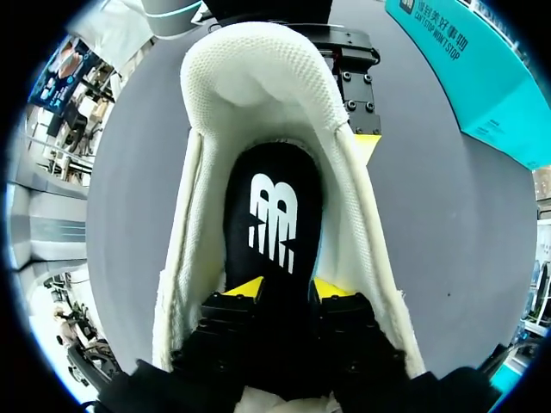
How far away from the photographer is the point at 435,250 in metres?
0.12

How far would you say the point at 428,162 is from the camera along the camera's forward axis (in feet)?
0.42

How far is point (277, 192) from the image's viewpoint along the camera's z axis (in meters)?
0.10

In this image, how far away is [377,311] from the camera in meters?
0.06

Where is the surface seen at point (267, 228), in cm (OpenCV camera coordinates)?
(-1.3, 1.0, 10.4)

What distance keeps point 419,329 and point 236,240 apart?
18.7 centimetres

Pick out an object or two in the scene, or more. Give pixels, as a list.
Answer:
- insole (274,207)

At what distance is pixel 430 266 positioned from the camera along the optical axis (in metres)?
0.12

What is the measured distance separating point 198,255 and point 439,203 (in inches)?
7.37

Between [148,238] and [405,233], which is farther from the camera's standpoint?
[148,238]

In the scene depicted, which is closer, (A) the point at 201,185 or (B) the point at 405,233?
(A) the point at 201,185

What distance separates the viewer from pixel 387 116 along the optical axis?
137mm

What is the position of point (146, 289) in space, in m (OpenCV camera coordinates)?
(-0.178, 0.097, 0.158)

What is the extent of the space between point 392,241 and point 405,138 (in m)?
0.10

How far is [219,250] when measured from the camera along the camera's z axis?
97 millimetres

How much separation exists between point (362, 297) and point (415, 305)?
10.0 centimetres

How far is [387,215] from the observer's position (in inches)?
5.15

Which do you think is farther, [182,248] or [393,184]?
[393,184]
